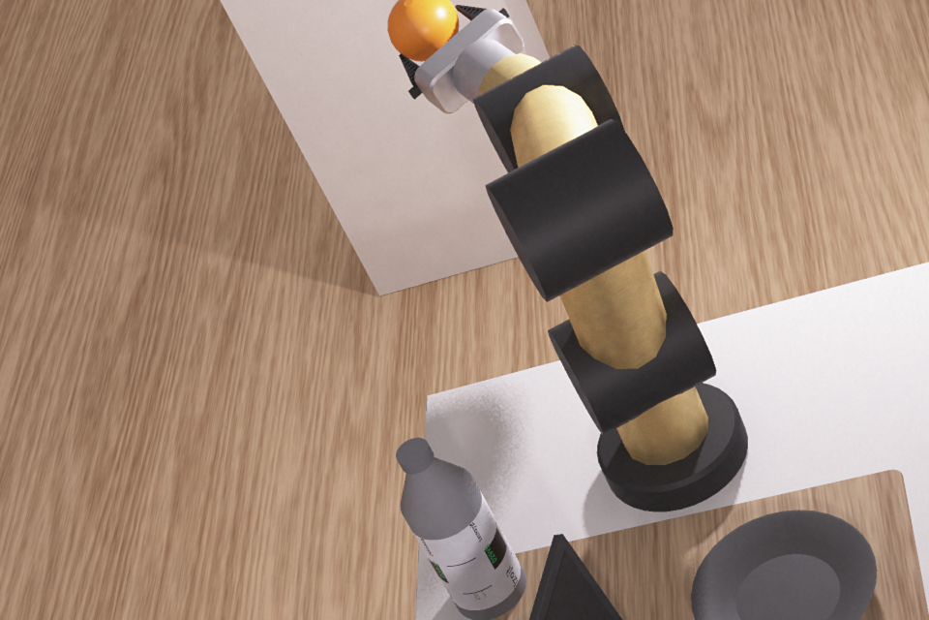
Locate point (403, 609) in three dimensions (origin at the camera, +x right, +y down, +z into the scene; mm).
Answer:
(-85, 415, 2594)

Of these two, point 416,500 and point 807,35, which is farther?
point 807,35

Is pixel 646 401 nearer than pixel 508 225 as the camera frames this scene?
No

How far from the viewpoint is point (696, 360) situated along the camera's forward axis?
5.287 ft

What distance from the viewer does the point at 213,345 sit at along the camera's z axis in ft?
10.543

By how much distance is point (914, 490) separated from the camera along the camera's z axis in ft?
5.268

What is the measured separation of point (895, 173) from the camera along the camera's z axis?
113.48 inches

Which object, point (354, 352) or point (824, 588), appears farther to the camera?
point (354, 352)

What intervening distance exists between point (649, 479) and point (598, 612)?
9.78 inches

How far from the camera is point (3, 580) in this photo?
296.0 centimetres

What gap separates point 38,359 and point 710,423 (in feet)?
6.389

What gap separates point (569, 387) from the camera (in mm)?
1864

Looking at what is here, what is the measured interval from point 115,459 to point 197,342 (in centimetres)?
27.0

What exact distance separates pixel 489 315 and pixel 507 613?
1.348 meters

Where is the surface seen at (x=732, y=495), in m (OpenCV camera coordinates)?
(0.240, 0.166, 1.679)

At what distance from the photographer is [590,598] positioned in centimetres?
144.9

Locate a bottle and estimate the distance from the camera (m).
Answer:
(459, 534), 1.608 m

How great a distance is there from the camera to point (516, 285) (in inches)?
119.17
